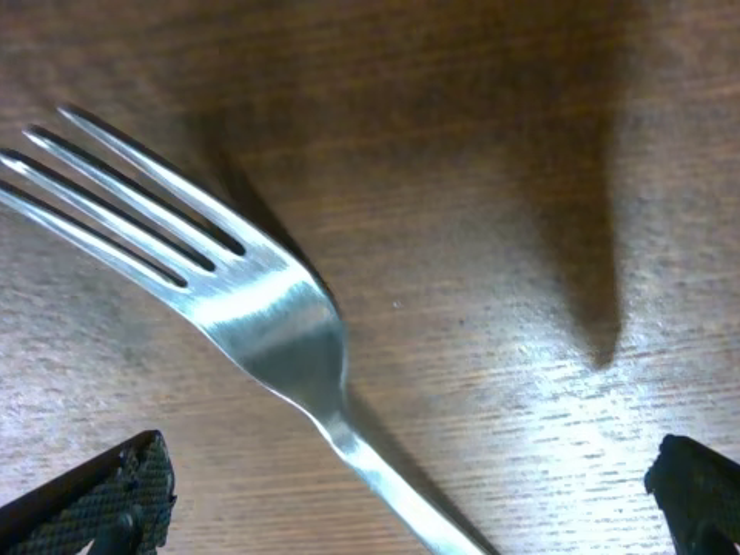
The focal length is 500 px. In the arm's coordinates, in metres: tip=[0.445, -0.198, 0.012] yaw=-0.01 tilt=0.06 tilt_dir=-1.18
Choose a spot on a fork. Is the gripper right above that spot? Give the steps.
Fork: at (239, 285)
Going straight down, the gripper lands at: (409, 397)
Gap right in the image ≈ -0.032 m
Gap up in the image ≈ 0.029 m
Image right, in the arm's axes = (cos(yaw), sin(yaw)) = (cos(-0.01), sin(-0.01)) = (1.000, -0.010)
Image up, in the arm's axes = (-sin(yaw), cos(yaw)) = (0.010, 1.000)
Move = gap right × image right + gap up × image up = -0.032 × (1.000, -0.010) + 0.029 × (0.010, 1.000) = (-0.032, 0.029) m
New position = tip + move = (0.445, -0.198) + (-0.032, 0.029) = (0.413, -0.169) m
Distance to move = √((-0.032)² + 0.029²) = 0.043 m
Lined up (within 0.02 m)? 0.043 ≥ 0.02, so no
